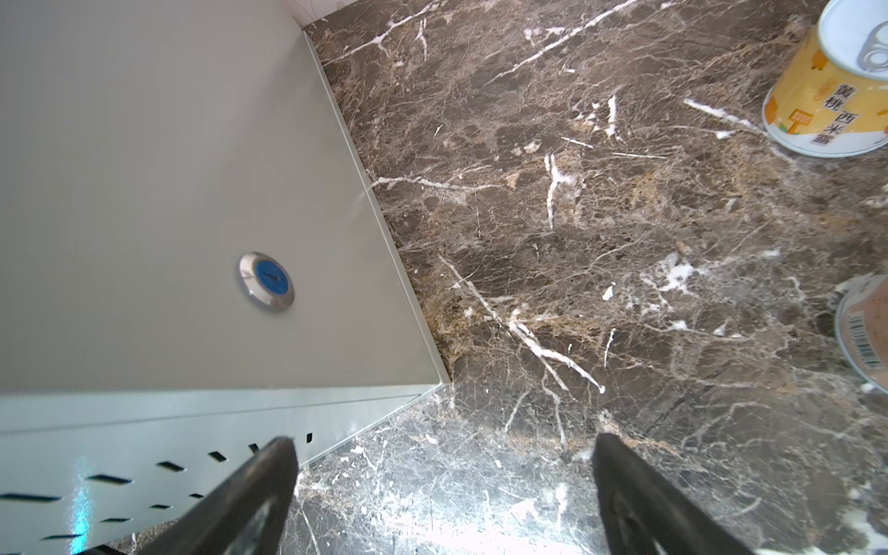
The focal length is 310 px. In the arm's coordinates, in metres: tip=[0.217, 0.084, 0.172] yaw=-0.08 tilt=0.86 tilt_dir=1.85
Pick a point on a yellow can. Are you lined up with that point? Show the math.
Yellow can: pixel (800, 114)
Where the gripper would land if it went straight down: (522, 412)
Offset right in the picture ≈ 0.199 m
Offset up in the picture ≈ 0.178 m
Picture right, in the arm's axes = (cos(yaw), sin(yaw)) = (cos(-0.08), sin(-0.08)) = (0.997, -0.080)
Picture up, in the arm's axes = (-sin(yaw), cos(yaw)) = (0.080, 0.997)
Move = offset right × picture right + offset up × picture up = 0.199 × (0.997, -0.080) + 0.178 × (0.080, 0.997) = (0.213, 0.162) m
New position = tip + move = (0.217, 0.084) + (0.213, 0.162) = (0.430, 0.246) m
Length of the move = √(0.213² + 0.162²) = 0.268 m
Lined up (within 0.02 m)? 0.268 ≥ 0.02, so no
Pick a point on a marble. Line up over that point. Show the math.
Marble: pixel (633, 257)
Where the gripper would land if it went straight down: (522, 412)
Offset right in the picture ≈ 0.094 m
Offset up in the picture ≈ 0.107 m
Picture right, in the arm's axes = (cos(yaw), sin(yaw)) = (cos(-0.08), sin(-0.08)) = (0.997, -0.080)
Picture up, in the arm's axes = (-sin(yaw), cos(yaw)) = (0.080, 0.997)
Move = offset right × picture right + offset up × picture up = 0.094 × (0.997, -0.080) + 0.107 × (0.080, 0.997) = (0.102, 0.099) m
New position = tip + move = (0.217, 0.084) + (0.102, 0.099) = (0.319, 0.183) m
Length of the move = √(0.102² + 0.099²) = 0.142 m
Lined up to begin with (within 0.02 m)? 0.142 ≥ 0.02, so no
